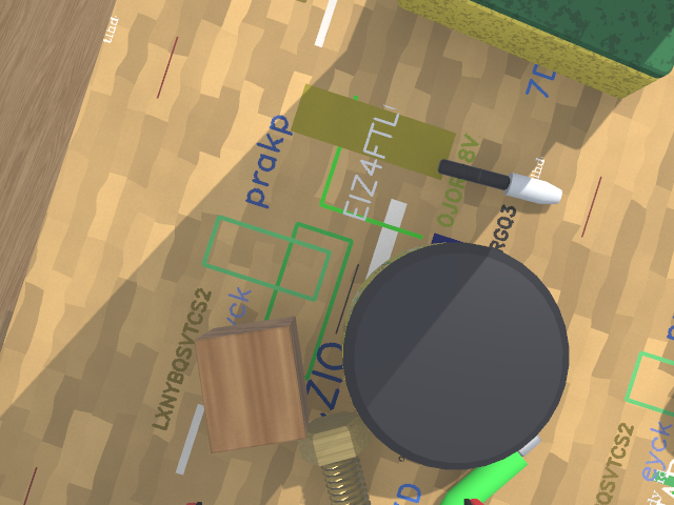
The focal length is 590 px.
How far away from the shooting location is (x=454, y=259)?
0.21 metres

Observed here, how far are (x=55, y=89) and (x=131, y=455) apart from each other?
2.772ft

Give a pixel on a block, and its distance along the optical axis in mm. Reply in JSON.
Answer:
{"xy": [253, 384], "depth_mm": 214}

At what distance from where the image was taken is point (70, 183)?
249 millimetres

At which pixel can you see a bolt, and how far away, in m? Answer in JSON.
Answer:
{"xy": [338, 455], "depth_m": 0.225}

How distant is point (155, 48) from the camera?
250 mm

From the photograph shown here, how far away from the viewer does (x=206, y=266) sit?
250 mm

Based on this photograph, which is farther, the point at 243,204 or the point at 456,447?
the point at 243,204

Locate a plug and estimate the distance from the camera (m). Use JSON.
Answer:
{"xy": [489, 478], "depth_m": 0.239}

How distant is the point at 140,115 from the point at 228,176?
1.75 inches

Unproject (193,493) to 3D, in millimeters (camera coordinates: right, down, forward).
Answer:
(-60, 101, 249)

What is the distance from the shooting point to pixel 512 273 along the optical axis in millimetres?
215

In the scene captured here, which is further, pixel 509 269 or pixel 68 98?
pixel 68 98

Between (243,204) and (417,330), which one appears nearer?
(417,330)

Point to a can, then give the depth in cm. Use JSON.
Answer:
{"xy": [454, 355], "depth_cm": 21.5}

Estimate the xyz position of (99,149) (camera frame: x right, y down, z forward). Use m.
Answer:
(-0.099, -0.043, 0.249)

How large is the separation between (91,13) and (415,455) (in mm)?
946

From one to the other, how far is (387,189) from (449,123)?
39 mm

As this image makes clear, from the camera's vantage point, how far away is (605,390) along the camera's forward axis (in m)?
0.25

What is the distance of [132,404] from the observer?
0.818ft

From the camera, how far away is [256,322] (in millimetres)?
246
